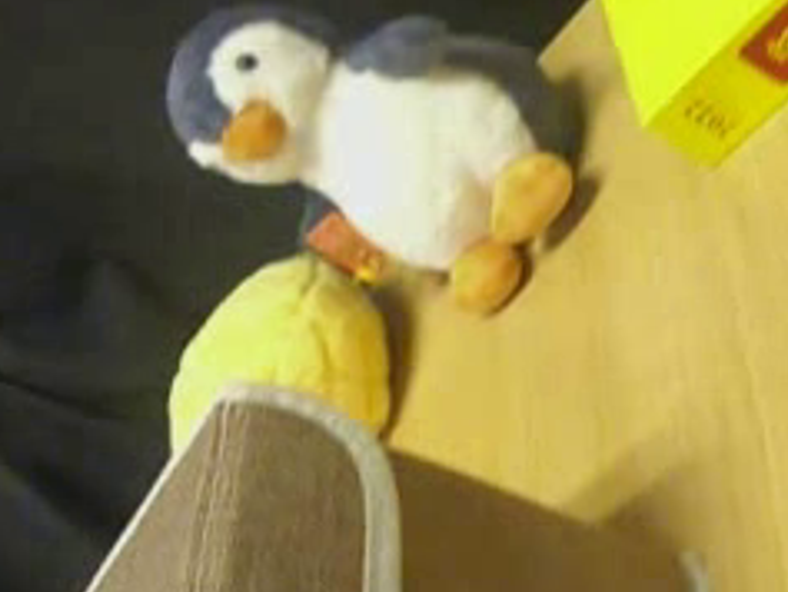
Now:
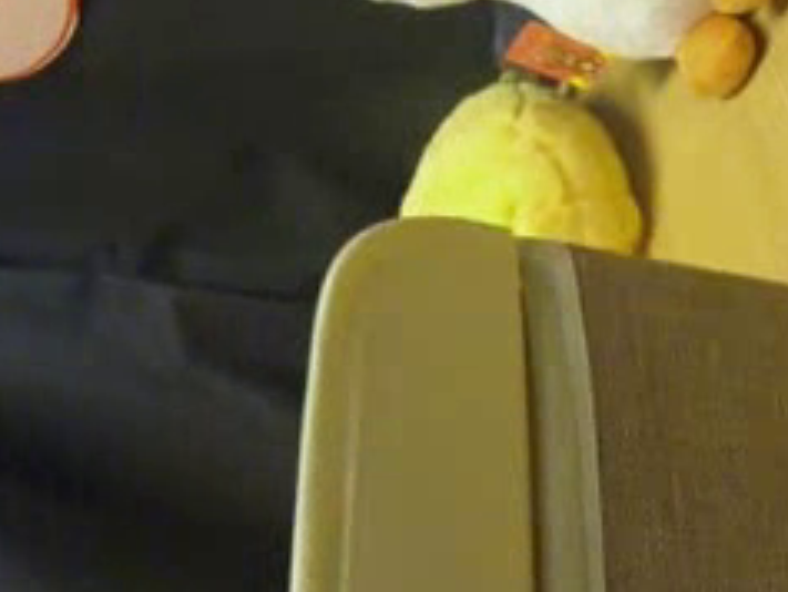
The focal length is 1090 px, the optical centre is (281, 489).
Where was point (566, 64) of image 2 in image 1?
[358, 257]
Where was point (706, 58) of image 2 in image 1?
[474, 277]
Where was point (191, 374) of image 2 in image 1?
out of view
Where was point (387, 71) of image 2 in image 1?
[212, 216]
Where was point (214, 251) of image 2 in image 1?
[19, 344]
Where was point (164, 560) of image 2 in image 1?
out of view
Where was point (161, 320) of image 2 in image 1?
out of view
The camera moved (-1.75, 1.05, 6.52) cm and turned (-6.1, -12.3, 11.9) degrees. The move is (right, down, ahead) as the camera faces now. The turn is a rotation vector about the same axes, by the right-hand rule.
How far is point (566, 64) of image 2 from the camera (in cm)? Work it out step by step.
In image 1: (358, 257)
Lens distortion: too large to triangulate
Depth by eye ≈ 51.0 cm
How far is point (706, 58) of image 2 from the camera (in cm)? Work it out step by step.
In image 1: (474, 277)
Lens distortion: too large to triangulate
Depth by eye ≈ 43.7 cm
